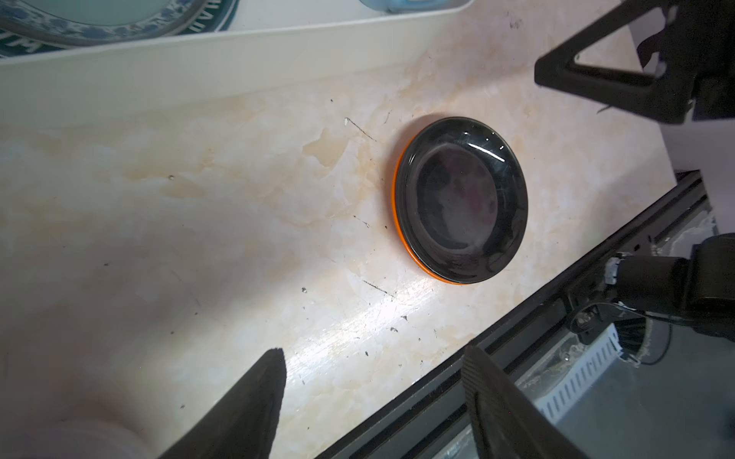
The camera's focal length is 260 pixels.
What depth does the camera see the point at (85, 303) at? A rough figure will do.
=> about 6 inches
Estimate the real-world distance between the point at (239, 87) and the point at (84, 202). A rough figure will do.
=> about 5 inches
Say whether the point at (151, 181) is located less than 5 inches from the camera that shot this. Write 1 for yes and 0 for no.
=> 0
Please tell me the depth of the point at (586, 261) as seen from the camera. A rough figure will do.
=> about 13 inches
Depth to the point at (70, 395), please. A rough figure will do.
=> about 6 inches
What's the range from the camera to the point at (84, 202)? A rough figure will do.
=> about 7 inches
